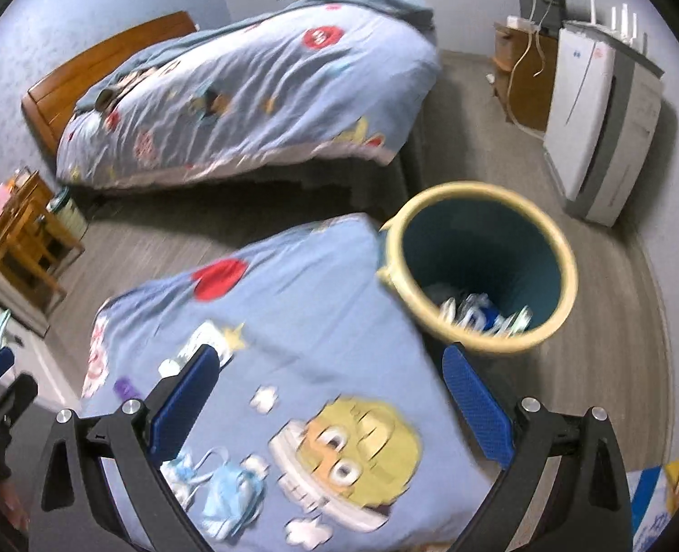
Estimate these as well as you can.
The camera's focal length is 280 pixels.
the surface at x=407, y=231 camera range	36.4 cm
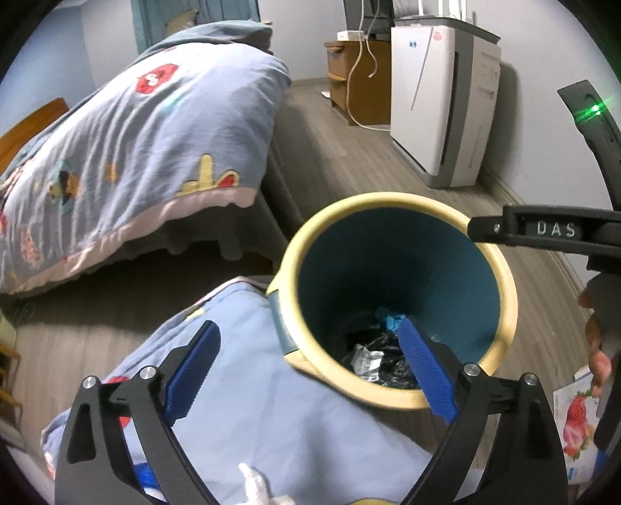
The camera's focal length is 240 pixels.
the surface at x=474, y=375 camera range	6.2 cm
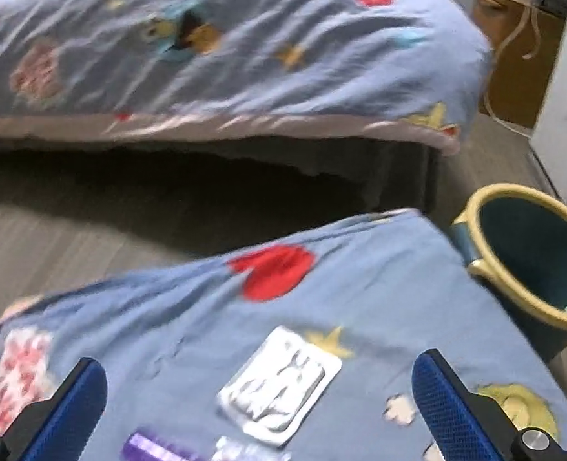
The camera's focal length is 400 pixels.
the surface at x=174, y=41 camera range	60.6 cm
